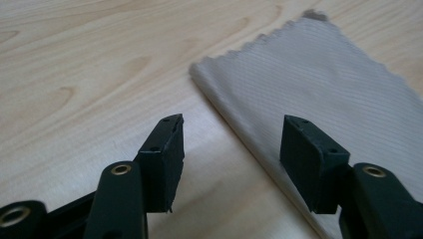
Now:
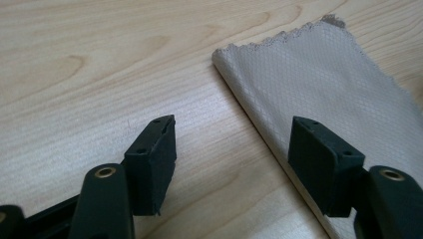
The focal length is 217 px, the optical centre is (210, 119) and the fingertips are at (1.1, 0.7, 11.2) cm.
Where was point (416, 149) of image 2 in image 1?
[415, 137]
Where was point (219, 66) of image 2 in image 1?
[196, 79]
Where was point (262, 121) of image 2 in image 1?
[243, 128]
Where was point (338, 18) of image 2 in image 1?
[320, 11]
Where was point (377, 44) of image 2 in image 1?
[366, 31]
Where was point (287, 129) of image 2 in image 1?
[269, 132]
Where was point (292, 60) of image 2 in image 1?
[273, 61]
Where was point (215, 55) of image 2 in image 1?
[192, 69]
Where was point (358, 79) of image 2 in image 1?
[345, 70]
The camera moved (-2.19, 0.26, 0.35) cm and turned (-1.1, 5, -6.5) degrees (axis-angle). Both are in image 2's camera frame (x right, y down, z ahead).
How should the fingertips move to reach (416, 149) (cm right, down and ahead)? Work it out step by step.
Match in image 1: (415, 137)
Lens distortion: small
With the camera's turn undone = (415, 137) rotated by (1.1, -5, 6.5) degrees = (379, 152)
Parallax in x = 379 - 416 = -37 px
Pixels from centre = 379 - 210 = 169 px
Depth = (focal length * move right - pixels from centre * move ahead) / parallax = (217 * (-2.19) - 169 * 0.35) / (-37) = (-475.23 - 59.15) / (-37) = -534.38 / (-37) = 14.4 cm
Right of the camera ≈ 13.8 cm
Down from the camera ≈ 2.1 cm
Offset = (right, down, depth) - fingertips = (13.8, 2.1, 14.4) - (1.1, 0.7, 11.2) = (12.7, 1.4, 3.2) cm
Between the fingers? no
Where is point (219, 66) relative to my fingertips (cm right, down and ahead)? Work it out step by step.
Match in image 1: (196, 79)
Lens distortion: small
With the camera's turn undone = (196, 79) rotated by (1.1, -5, 6.5) degrees = (182, 72)
Parallax in x = 182 - 219 = -37 px
Pixels from centre = 182 - 210 = -28 px
Depth = (focal length * move right - pixels from centre * move ahead) / parallax = (217 * (-2.19) - (-28) * 0.35) / (-37) = (-475.23 - (-9.8)) / (-37) = -465.43 / (-37) = 12.6 cm
Right of the camera = (x - centre x) * depth / focal length = (219 - 210) * 12.6 / 217 = 0.5 cm
Down from the camera = (y - centre y) * depth / focal length = (66 - 119) * 12.6 / 217 = -3.1 cm
Offset = (right, down, depth) - fingertips = (0.5, -3.1, 12.6) - (1.1, 0.7, 11.2) = (-0.6, -3.8, 1.4) cm
Between the fingers? no
